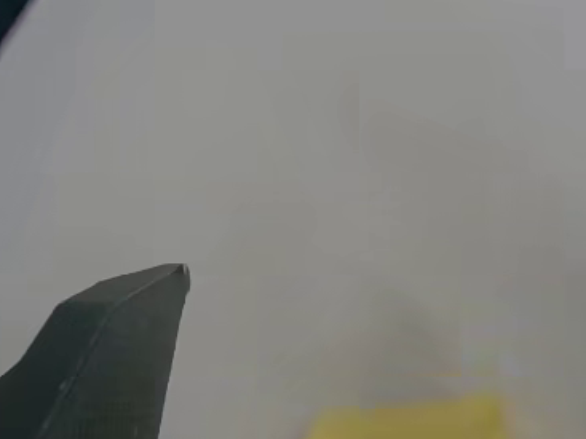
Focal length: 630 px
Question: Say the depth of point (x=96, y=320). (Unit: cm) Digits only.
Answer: 7.3

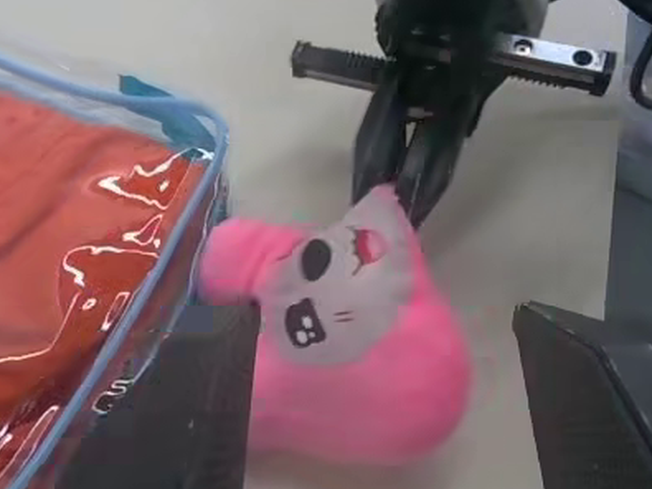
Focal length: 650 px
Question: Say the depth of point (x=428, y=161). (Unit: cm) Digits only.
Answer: 23.9

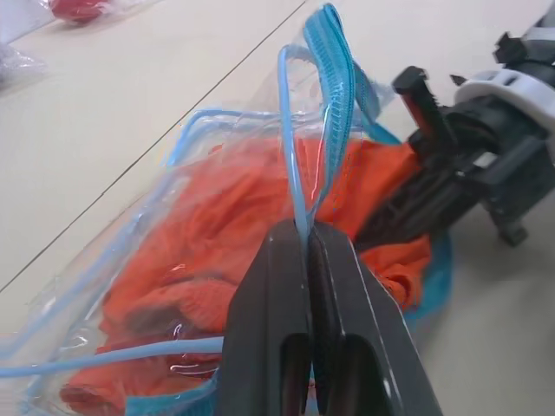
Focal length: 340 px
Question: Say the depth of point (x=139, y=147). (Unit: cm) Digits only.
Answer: 32.6

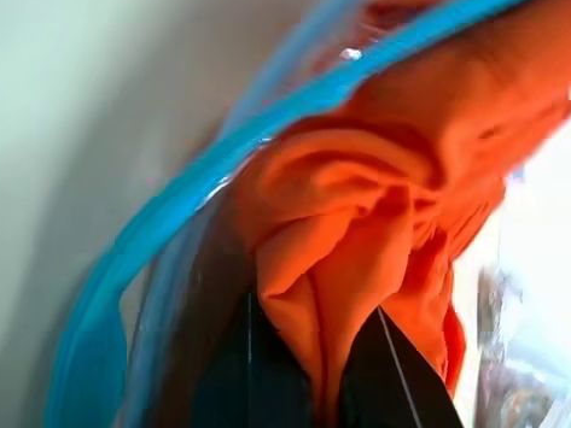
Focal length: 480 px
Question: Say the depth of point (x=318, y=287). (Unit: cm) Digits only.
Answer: 7.0

